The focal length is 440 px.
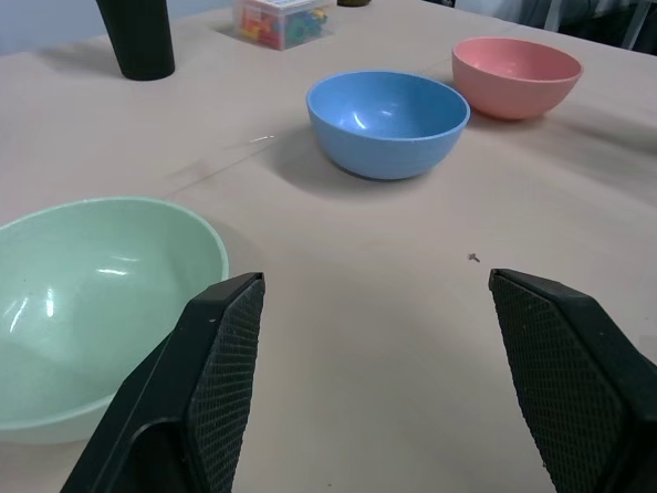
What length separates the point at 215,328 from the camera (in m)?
0.070

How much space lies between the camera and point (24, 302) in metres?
0.248

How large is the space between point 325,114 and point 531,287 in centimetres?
34.1

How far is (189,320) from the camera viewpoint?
7.3 cm

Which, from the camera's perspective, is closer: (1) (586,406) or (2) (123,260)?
(1) (586,406)

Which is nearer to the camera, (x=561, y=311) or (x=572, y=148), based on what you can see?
(x=561, y=311)

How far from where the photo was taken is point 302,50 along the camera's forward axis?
637mm

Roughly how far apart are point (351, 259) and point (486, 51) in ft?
1.120

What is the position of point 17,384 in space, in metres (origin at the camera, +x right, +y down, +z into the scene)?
(-0.155, 0.069, 0.218)

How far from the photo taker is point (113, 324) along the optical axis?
0.257m

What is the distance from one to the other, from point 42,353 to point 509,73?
52.0cm

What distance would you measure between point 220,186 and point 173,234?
0.120 meters

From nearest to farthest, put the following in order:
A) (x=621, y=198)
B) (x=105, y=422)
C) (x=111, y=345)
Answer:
(x=105, y=422) → (x=111, y=345) → (x=621, y=198)

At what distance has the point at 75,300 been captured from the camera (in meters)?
0.262

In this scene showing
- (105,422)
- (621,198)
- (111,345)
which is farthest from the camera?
(621,198)

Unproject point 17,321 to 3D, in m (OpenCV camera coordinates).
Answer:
(-0.170, 0.041, 0.240)

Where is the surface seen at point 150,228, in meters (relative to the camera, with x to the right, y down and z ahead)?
(-0.107, -0.011, 0.266)

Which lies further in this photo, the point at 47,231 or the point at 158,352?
the point at 47,231

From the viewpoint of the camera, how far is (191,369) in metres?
0.063

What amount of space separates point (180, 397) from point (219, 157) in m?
0.369

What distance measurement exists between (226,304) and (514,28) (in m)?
0.851

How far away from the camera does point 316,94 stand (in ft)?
1.255

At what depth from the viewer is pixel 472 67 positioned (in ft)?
1.357
